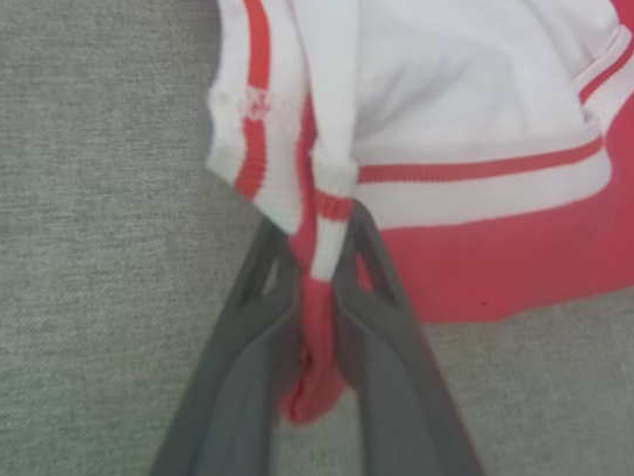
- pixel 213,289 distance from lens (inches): 5.9
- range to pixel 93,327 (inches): 5.6
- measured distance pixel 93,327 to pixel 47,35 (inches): 3.3
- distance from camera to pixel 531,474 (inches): 6.1
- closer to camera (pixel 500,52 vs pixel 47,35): pixel 500,52
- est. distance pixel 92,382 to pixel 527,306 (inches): 4.6
